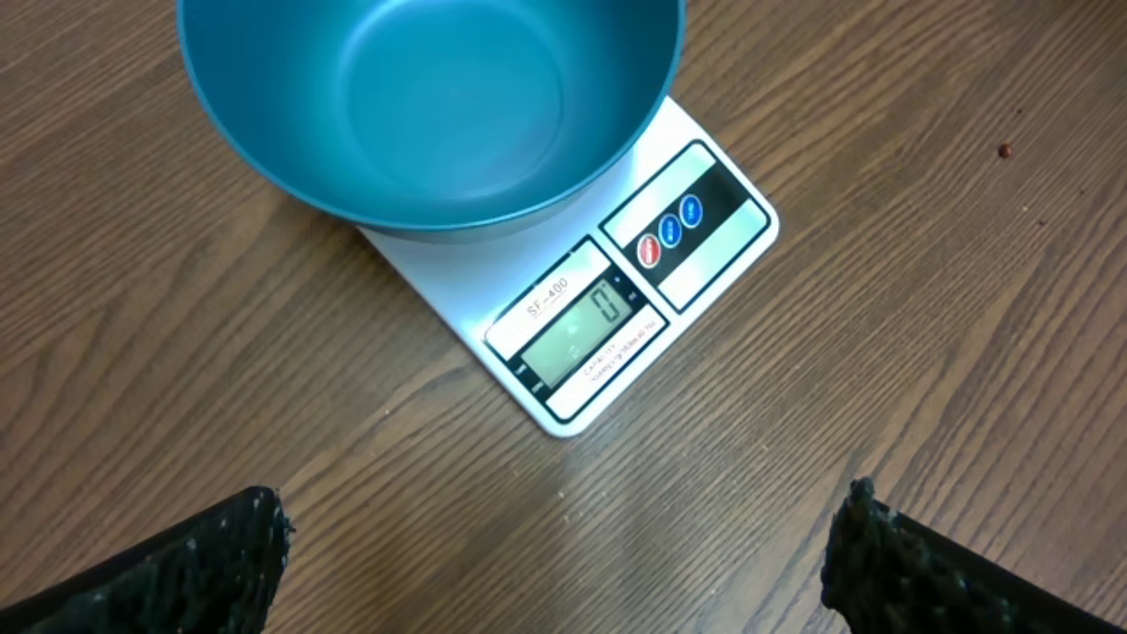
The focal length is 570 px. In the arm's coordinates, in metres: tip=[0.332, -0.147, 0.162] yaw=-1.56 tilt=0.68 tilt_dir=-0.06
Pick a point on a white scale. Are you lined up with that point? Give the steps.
White scale: pixel (569, 298)
Going straight down, the gripper lands at: (543, 474)
Gap right in the picture ~ 0.010 m
Gap up in the picture ~ 0.078 m
Picture right, in the arm's axes = (cos(yaw), sin(yaw)) = (cos(-1.56), sin(-1.56)) = (0.011, -1.000)
Picture up, in the arm's axes = (-sin(yaw), cos(yaw)) = (1.000, 0.011)
Move = gap right * picture right + gap up * picture up = 0.010 * (0.011, -1.000) + 0.078 * (1.000, 0.011) = (0.078, -0.009) m
Target = tip + move = (0.332, -0.147) + (0.078, -0.009) = (0.410, -0.156) m
Length of the move = sqrt(0.078**2 + (-0.009)**2) = 0.079 m
Lined up (within 0.02 m)? 0.079 >= 0.02, so no
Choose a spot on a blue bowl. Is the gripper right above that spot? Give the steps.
Blue bowl: pixel (432, 113)
Going straight down, the gripper lands at: (543, 474)
Gap right in the picture ~ -0.052 m
Gap up in the picture ~ 0.156 m
Picture right, in the arm's axes = (cos(yaw), sin(yaw)) = (cos(-1.56), sin(-1.56)) = (0.011, -1.000)
Picture up, in the arm's axes = (-sin(yaw), cos(yaw)) = (1.000, 0.011)
Move = gap right * picture right + gap up * picture up = -0.052 * (0.011, -1.000) + 0.156 * (1.000, 0.011) = (0.155, 0.054) m
Target = tip + move = (0.332, -0.147) + (0.155, 0.054) = (0.487, -0.093) m
Length of the move = sqrt(0.155**2 + 0.054**2) = 0.164 m
Lined up (within 0.02 m)? 0.164 >= 0.02, so no
